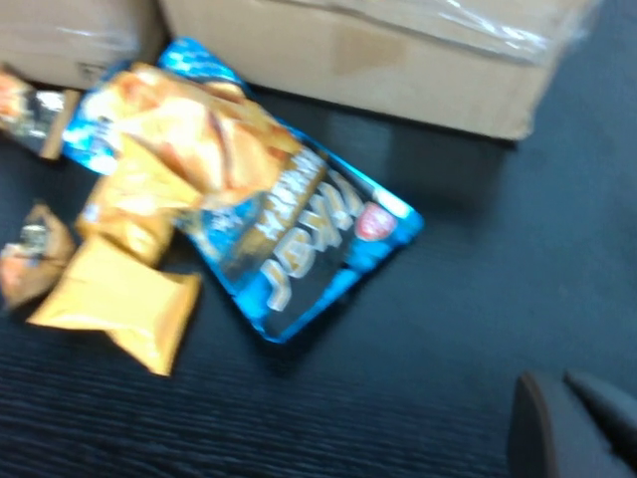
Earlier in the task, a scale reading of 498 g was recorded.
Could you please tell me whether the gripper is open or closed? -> Not clear from this view
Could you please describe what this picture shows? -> A blue packet with an orange food picture lies on a dark surface beside small yellow and gold wrapped packets, with cardboard boxes behind them.
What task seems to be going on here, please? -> The gripper may be about to pick up or sort the packets, but the exact task isn't clear.
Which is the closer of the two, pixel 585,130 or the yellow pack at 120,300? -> The yellow pack at 120,300.
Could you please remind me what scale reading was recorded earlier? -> 498 g
